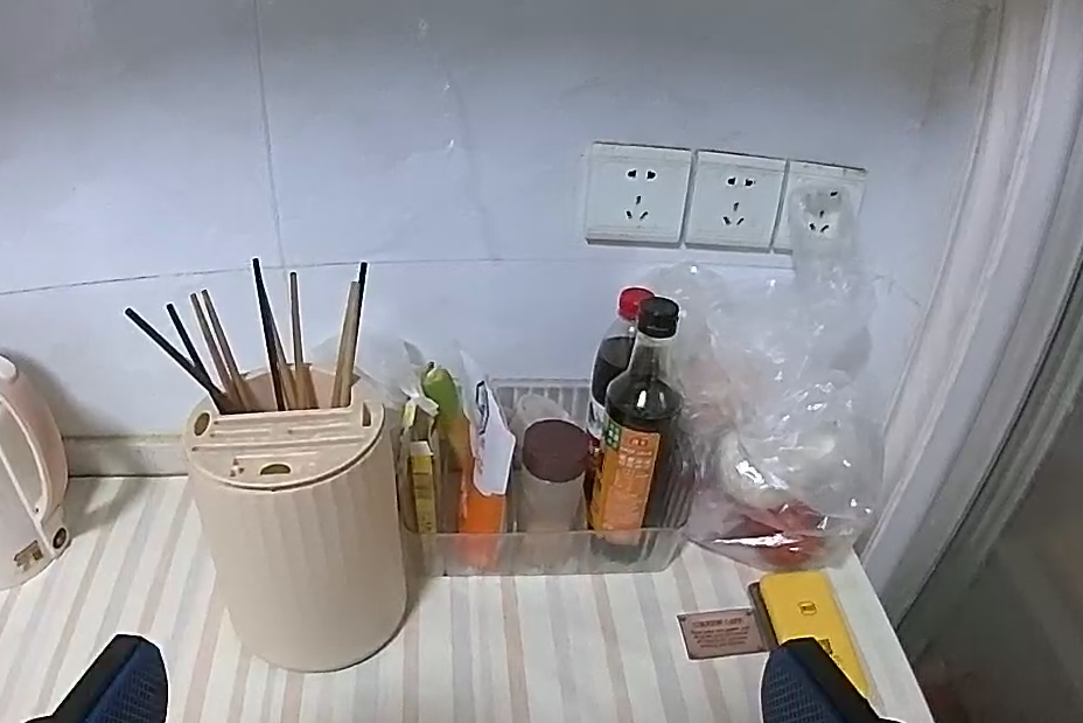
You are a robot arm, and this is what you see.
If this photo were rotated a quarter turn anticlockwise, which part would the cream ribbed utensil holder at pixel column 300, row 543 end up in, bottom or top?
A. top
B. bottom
B
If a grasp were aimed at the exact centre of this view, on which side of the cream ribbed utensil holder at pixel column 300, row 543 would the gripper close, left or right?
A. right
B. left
A
